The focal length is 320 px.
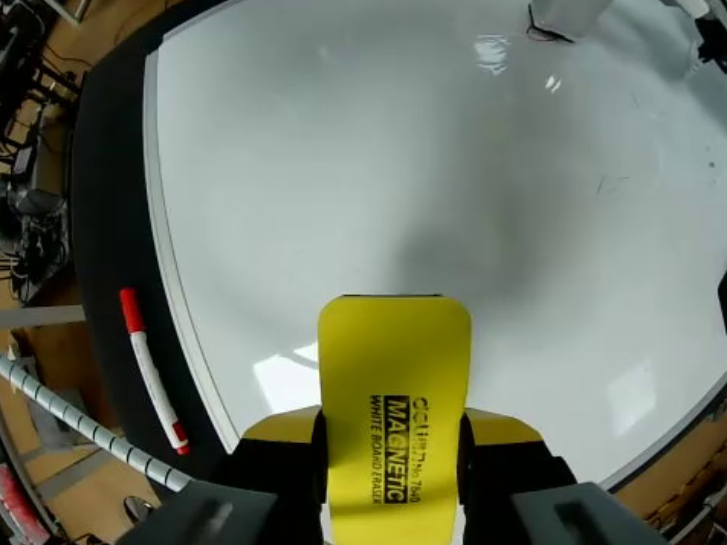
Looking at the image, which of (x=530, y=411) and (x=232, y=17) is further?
(x=232, y=17)

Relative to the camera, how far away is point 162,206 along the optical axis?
220 millimetres

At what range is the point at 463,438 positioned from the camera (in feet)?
0.290

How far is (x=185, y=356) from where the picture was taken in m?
0.216

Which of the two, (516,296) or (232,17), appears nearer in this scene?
(516,296)

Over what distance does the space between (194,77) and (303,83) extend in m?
0.113

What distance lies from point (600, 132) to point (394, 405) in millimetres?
269

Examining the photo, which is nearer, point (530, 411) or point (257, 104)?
point (530, 411)

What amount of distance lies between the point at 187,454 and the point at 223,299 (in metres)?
0.148

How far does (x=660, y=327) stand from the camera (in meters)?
0.187

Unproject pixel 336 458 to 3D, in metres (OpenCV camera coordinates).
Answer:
(-0.010, 0.062, 0.095)

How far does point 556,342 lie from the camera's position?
7.69 inches

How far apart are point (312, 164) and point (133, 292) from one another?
183mm

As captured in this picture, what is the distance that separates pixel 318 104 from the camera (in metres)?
0.214

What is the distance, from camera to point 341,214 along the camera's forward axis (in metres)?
0.209

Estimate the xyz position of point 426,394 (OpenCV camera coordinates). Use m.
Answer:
(0.019, 0.038, 0.094)

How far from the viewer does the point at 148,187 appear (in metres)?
0.222
